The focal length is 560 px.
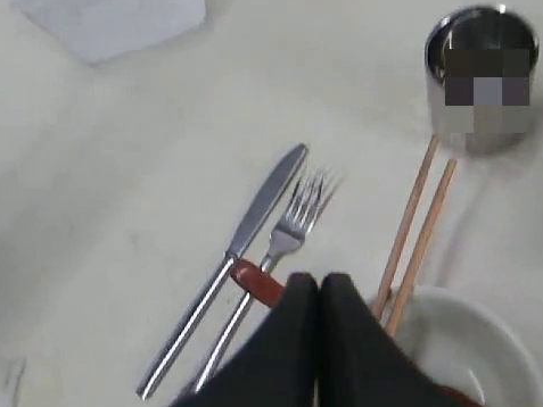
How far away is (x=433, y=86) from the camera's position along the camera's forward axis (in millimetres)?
366

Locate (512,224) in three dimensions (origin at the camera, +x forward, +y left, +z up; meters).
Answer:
(0.383, -0.167, -0.015)

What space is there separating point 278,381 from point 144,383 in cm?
37.1

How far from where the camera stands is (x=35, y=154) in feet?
1.763

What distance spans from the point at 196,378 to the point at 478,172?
0.250 m

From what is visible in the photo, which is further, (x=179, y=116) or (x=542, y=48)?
(x=179, y=116)

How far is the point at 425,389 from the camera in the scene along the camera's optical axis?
2.93 inches

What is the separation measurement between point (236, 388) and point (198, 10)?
1.595ft

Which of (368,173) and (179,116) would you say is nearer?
(368,173)

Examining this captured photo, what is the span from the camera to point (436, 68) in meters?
0.367

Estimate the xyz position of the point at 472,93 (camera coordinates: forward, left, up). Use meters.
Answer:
(0.345, -0.127, 0.069)

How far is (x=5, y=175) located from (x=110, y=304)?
0.181 meters

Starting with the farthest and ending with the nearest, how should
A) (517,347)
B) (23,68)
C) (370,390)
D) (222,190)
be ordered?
(23,68), (222,190), (517,347), (370,390)

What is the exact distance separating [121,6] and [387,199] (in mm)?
286

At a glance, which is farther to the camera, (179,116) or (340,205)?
(179,116)

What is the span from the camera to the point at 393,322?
0.343 m

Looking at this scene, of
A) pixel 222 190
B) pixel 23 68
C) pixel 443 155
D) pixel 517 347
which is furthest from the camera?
pixel 23 68

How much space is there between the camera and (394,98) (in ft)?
1.446

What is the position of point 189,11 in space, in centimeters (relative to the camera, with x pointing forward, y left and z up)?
(51.0, 7.5, 17.5)

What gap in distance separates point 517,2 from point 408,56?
3.91 inches

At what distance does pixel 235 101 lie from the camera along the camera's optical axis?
49.1 cm

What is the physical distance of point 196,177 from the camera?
0.474 metres

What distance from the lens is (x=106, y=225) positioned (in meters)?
0.482
